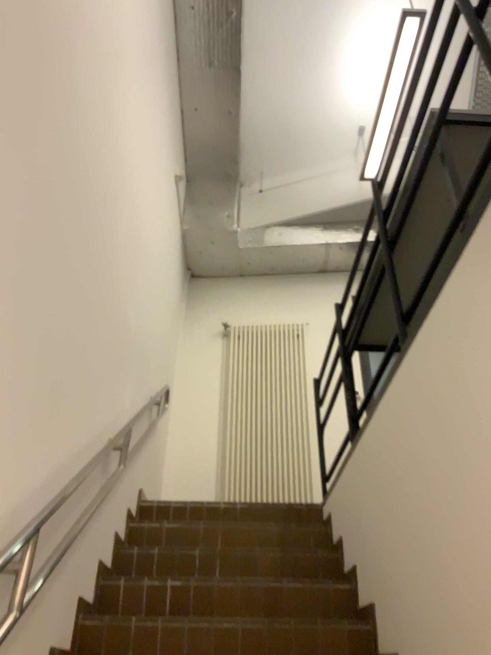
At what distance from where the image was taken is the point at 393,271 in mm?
2662

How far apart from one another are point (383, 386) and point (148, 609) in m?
1.40

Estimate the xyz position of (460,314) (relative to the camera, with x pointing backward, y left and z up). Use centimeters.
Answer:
(-149, -58, 2)

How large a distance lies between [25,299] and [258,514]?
2.52 meters

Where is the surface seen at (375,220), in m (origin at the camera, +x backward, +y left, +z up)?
(-2.53, -0.60, 0.46)

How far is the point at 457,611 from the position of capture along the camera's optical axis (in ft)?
4.64

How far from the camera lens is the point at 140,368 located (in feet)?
11.0

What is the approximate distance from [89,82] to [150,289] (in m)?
1.77

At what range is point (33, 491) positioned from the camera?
5.30ft

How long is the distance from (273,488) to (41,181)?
142 inches

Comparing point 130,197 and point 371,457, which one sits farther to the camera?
point 130,197

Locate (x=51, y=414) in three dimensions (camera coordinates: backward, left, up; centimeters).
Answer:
(-176, 61, -30)

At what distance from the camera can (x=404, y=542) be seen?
185 cm

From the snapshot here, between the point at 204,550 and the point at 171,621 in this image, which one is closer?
the point at 171,621

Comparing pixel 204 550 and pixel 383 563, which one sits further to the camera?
pixel 204 550

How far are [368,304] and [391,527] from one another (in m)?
1.12

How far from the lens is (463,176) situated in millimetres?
2113

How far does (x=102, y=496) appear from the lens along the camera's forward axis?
2.50 metres

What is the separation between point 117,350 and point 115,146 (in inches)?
37.9

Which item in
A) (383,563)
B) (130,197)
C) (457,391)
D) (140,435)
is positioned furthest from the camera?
(140,435)

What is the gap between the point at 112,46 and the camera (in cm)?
243

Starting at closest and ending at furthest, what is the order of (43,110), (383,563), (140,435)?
1. (43,110)
2. (383,563)
3. (140,435)

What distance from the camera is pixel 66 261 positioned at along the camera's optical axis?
1877mm
